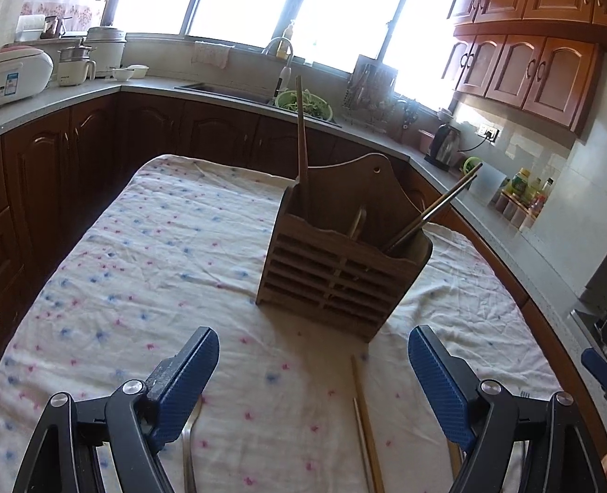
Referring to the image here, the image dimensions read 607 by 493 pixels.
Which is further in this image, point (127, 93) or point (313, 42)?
point (313, 42)

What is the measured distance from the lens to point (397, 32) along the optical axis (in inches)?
59.06

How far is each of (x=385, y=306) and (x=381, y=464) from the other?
162 mm

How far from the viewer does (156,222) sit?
0.375 m

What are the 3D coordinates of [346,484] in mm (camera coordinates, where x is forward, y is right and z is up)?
(174, 33, -194)

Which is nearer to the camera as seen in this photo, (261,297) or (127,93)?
(261,297)

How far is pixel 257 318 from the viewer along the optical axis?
0.300m

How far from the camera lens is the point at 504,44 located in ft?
3.015

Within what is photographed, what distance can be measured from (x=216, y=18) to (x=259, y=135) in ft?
3.714

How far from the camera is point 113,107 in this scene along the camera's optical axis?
1010 millimetres

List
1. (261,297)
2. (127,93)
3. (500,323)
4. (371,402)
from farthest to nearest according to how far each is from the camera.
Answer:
(127,93) > (500,323) > (261,297) > (371,402)

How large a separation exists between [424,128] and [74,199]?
77.52 inches

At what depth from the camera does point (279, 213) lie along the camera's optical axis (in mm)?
258

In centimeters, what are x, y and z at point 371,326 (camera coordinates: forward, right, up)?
(30.6, 7.5, -8.9)

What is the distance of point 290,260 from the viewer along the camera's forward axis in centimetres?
28.2

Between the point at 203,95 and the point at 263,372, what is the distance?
120.3 centimetres

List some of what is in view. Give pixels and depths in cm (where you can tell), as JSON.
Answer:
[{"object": "sink", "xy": [231, 90]}, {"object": "cloth-covered table", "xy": [138, 272], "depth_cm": 29.1}, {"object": "rice cooker", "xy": [12, 75]}, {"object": "metal utensil", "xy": [189, 476], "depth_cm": 14.6}, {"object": "wooden chopstick", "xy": [301, 141], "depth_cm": 27.7}, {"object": "kettle", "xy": [446, 146], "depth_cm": 128.9}]

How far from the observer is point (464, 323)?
403 mm
